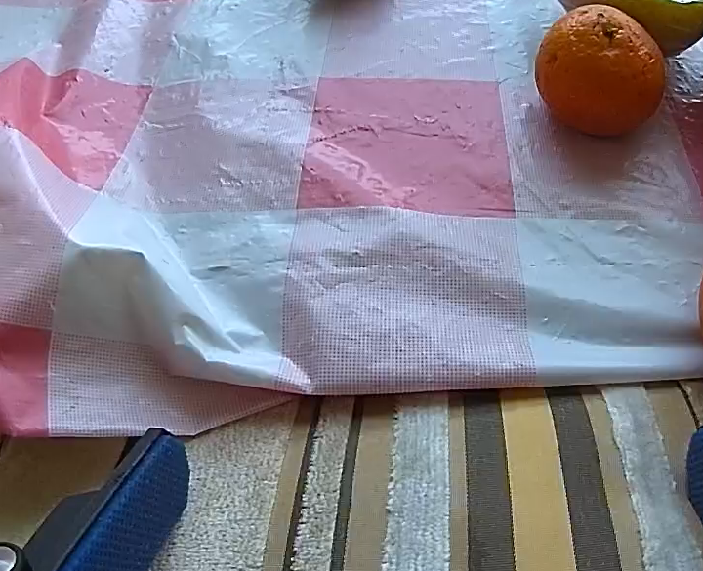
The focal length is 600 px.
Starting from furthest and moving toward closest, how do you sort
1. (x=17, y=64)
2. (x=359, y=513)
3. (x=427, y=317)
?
(x=17, y=64)
(x=427, y=317)
(x=359, y=513)

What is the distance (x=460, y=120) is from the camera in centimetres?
17.0

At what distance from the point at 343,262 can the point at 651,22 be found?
0.383 ft

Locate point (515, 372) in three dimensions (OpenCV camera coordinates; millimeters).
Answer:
(35, 19, 126)

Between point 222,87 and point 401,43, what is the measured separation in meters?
0.06

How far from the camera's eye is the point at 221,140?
17.1 centimetres

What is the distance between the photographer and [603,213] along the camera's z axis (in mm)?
149

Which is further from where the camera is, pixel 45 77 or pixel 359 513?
pixel 45 77

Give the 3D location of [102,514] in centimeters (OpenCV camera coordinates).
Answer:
(-4.1, 3.7, 8.7)

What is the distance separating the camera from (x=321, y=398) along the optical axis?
130 millimetres

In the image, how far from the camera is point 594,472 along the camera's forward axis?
0.363 feet

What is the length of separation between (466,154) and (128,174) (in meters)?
0.10

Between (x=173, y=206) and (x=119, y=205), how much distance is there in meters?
0.01

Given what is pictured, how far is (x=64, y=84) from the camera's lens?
18.2cm

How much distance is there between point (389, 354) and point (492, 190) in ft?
0.18

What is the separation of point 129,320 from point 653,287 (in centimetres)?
12.4

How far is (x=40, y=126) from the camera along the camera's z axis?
157 mm

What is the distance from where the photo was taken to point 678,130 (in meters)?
0.16

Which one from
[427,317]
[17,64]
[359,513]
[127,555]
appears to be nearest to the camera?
[127,555]

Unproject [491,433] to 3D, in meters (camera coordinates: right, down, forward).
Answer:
(0.028, 0.031, 0.120)

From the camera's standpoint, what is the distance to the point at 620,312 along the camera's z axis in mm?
132

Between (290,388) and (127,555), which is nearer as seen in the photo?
(127,555)
